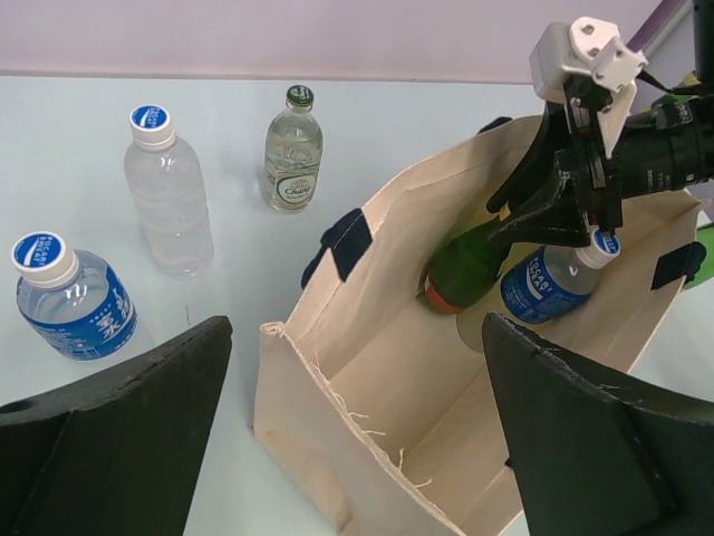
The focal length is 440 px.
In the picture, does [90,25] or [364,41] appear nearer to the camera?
[90,25]

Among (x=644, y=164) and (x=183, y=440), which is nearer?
(x=183, y=440)

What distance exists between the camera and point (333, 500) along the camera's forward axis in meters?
0.34

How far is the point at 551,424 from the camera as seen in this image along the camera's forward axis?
0.317ft

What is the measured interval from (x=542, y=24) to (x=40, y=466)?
0.91 metres

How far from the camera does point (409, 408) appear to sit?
470mm

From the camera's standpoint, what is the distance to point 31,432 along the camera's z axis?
0.06 m

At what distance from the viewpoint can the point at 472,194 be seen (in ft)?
1.29

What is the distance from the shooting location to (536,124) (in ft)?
1.18

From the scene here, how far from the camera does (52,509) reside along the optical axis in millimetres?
67

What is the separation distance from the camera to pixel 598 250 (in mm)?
355

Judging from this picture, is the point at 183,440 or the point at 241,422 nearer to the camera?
the point at 183,440

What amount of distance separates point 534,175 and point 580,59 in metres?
0.13

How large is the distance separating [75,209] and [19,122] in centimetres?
15.8

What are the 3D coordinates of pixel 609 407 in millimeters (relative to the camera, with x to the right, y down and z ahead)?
(42, 23, 74)

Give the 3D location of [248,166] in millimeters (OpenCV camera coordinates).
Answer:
(-153, -142, 590)

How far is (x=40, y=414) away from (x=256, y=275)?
0.45 m

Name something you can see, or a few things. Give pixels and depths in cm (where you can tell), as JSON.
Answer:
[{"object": "blue water bottle", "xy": [73, 296]}, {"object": "glass bottle", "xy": [293, 151]}, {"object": "clear bottle", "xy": [167, 190]}, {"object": "blue-label bottle", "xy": [547, 285], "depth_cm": 39.5}]
